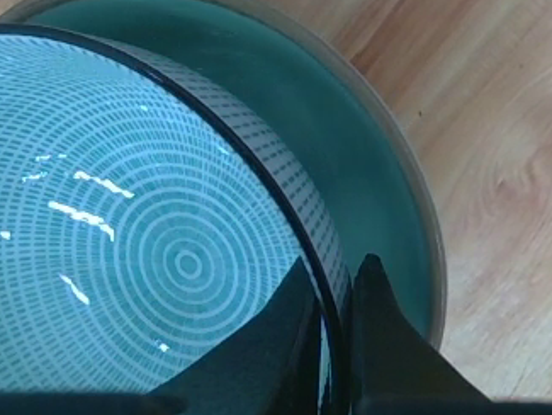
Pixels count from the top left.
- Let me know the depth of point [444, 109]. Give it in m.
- ~0.191 m
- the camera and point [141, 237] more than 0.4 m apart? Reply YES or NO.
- NO
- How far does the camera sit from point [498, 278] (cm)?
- ~20.2 cm
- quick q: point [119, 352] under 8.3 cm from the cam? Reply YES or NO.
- NO
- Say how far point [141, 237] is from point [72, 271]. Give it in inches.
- ~0.7 in
